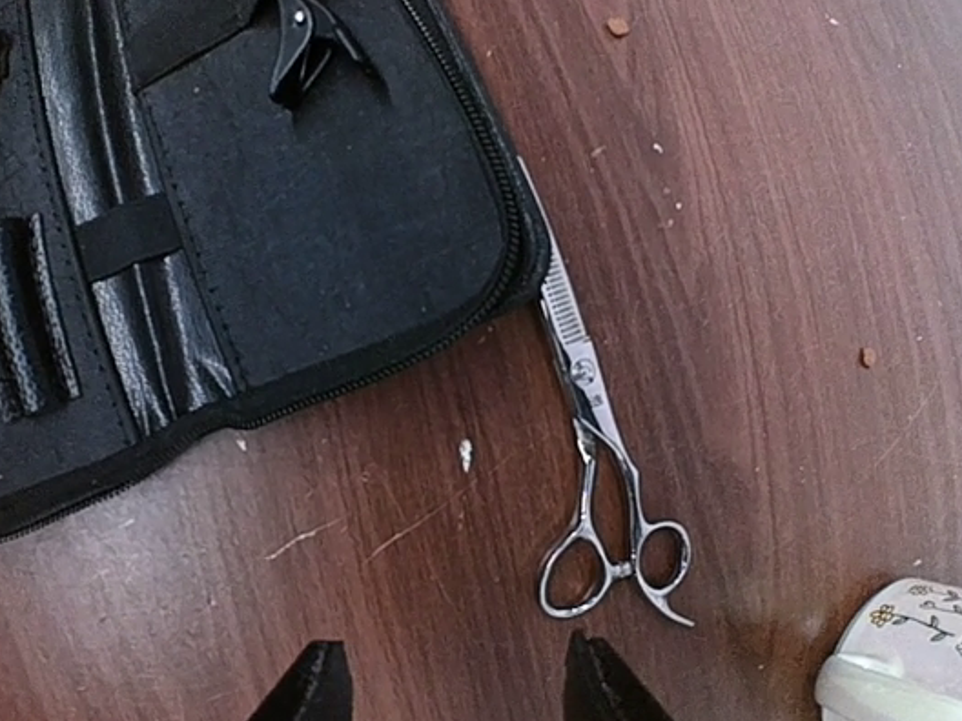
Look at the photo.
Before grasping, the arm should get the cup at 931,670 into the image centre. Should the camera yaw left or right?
Right.
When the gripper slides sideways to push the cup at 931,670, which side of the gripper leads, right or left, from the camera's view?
Right.
